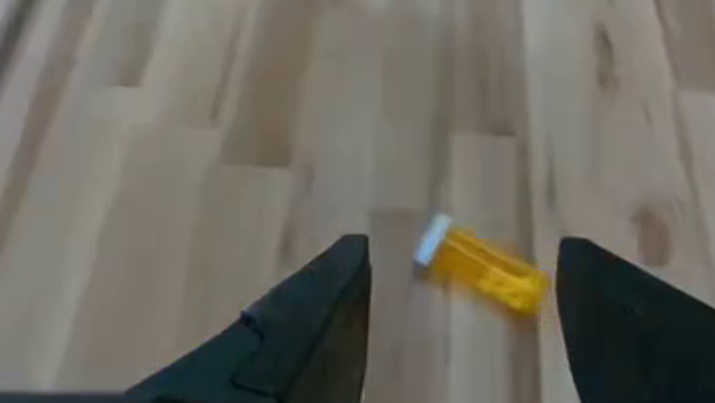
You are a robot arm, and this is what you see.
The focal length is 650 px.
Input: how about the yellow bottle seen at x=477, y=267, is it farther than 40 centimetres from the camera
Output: No.
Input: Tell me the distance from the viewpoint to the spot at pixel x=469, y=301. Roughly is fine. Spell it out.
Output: Thirty-two centimetres.
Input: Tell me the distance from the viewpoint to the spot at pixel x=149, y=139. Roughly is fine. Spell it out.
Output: Thirty-six centimetres.
